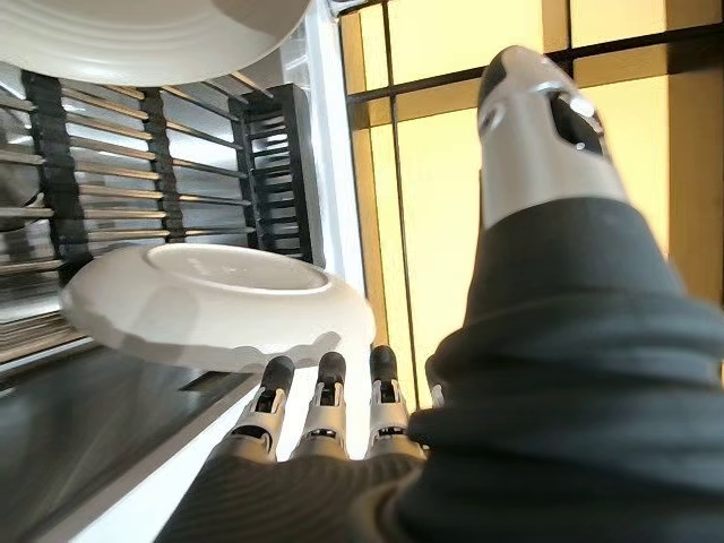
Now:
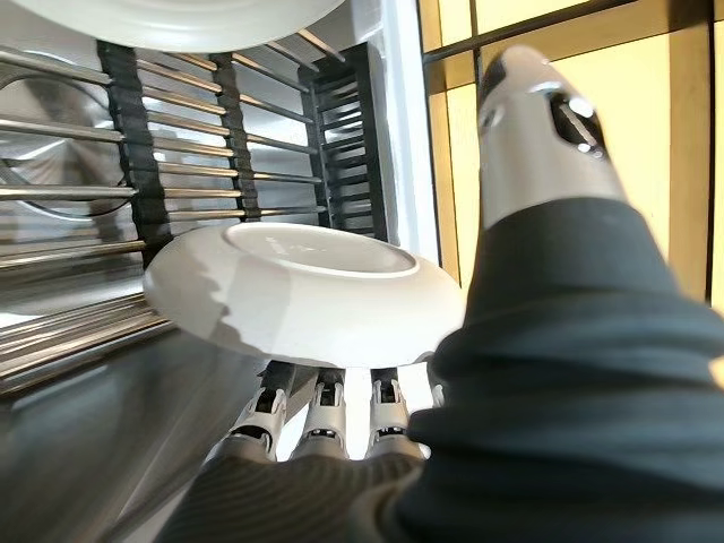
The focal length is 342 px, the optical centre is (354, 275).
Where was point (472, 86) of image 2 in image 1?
[390, 125]
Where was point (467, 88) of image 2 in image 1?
[386, 128]
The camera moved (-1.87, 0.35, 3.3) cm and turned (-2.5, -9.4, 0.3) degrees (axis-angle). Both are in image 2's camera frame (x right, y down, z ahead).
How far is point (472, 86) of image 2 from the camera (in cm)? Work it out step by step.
Same point in image 1: (390, 125)
Lens distortion: small
Without the rotation = (390, 125) rotated by (2.5, 9.4, -0.3) degrees = (449, 101)
Shift in x = 449 - 472 = -23 px
Pixels from centre = 449 - 354 = 95 px
Depth = (focal length * move right - pixels from centre * move ahead) / shift = (342 * (-1.87) - 95 * 3.3) / (-23) = (-639.54 - 313.5) / (-23) = -953.04 / (-23) = 41.4 cm
